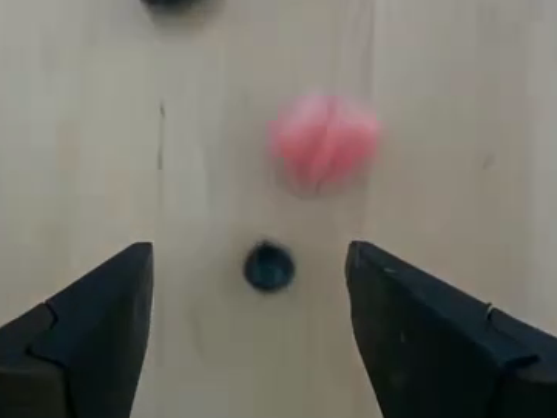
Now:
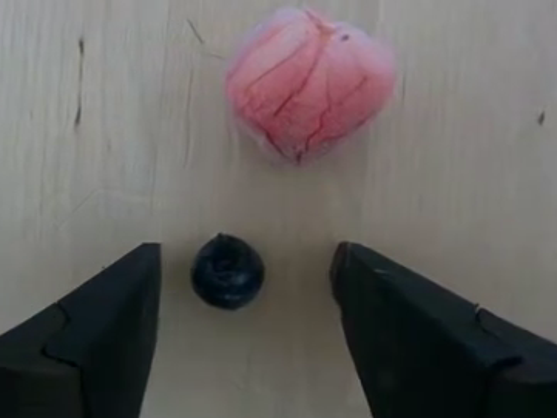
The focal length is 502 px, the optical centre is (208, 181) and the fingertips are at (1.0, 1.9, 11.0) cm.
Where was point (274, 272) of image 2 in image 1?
[302, 266]
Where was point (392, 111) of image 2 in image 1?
[383, 156]
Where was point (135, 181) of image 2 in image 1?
[203, 204]
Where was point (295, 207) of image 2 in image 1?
[316, 221]
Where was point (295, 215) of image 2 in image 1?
[317, 227]
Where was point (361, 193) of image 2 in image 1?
[363, 212]
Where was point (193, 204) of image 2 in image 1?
[245, 219]
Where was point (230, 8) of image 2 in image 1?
[267, 84]
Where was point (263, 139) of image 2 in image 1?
[294, 174]
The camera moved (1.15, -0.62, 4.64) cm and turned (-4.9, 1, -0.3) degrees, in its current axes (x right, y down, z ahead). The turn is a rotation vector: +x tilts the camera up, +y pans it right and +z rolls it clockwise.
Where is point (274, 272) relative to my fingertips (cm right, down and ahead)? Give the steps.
Same point in image 1: (302, 266)
Lens distortion: small
With the camera's turn undone = (302, 266) rotated by (4.9, -1, 0.3) degrees = (292, 223)
Disparity in y = 223 - 272 = -49 px
Pixels from centre = 223 - 181 = 42 px
Depth = (focal length · move down - pixels from centre · move ahead) / disparity = (502 · (-0.62) - 42 · 4.64) / (-49) = (-311.24 - 194.88) / (-49) = -506.12 / (-49) = 10.3 cm
Right of the camera = (x - centre x) · depth / focal length = (274 - 208) · 10.3 / 502 = 1.4 cm
Down from the camera = (y - centre y) · depth / focal length = (272 - 181) · 10.3 / 502 = 1.9 cm
From the fingertips = (right, down, depth) - fingertips = (1.4, 1.9, 10.3) - (1.0, 1.9, 11.0) = (0.4, 0.0, -0.7) cm
Between the fingers? yes
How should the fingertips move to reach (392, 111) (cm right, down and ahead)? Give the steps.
Same point in image 1: (383, 156)
Lens distortion: small
With the camera's turn undone = (383, 156) rotated by (4.9, -1, 0.3) degrees = (375, 114)
Disparity in x = 375 - 392 = -17 px
Pixels from centre = 375 - 208 = 167 px
Depth = (focal length · move right - pixels from centre · move ahead) / disparity = (502 · 1.15 - 167 · 4.64) / (-17) = (577.3 - 774.88) / (-17) = -197.58 / (-17) = 11.6 cm
Right of the camera = (x - centre x) · depth / focal length = (392 - 208) · 11.6 / 502 = 4.3 cm
Down from the camera = (y - centre y) · depth / focal length = (111 - 181) · 11.6 / 502 = -1.6 cm
From the fingertips = (right, down, depth) - fingertips = (4.3, -1.6, 11.6) - (1.0, 1.9, 11.0) = (3.3, -3.5, 0.6) cm
Between the fingers? no
